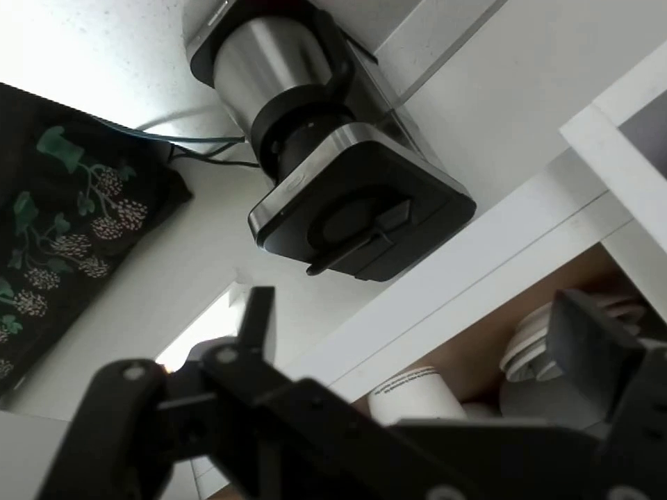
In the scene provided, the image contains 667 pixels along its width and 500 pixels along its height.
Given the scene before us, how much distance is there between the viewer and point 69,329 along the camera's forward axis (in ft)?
4.646

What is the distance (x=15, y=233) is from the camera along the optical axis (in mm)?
1207

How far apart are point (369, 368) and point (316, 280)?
1.730ft

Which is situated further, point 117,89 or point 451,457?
point 117,89

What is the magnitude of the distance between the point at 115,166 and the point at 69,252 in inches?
9.69

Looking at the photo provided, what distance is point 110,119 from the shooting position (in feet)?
2.387

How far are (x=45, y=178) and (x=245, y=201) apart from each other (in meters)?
0.511

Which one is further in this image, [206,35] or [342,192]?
[206,35]

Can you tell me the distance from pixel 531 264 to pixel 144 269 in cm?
109.1

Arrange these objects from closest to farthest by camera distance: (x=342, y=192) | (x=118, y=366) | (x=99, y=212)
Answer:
(x=118, y=366), (x=342, y=192), (x=99, y=212)

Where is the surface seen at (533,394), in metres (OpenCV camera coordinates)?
(0.156, 0.113, 0.403)

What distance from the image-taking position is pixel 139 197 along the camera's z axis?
108.9 centimetres

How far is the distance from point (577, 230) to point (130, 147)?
1.045 meters

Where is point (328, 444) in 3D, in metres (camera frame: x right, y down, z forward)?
(-0.001, 0.031, 0.081)

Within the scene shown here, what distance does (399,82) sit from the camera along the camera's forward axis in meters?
0.788

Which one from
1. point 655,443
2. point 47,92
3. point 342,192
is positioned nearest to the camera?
point 655,443

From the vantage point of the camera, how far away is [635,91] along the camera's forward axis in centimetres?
23.9

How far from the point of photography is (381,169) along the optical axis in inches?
19.67

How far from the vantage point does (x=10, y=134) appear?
43.34 inches

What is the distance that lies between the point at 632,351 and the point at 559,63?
0.620m

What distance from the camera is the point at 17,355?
1350mm

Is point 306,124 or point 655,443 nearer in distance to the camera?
point 655,443

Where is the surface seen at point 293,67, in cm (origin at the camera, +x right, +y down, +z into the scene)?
(-4.9, -22.3, 61.7)
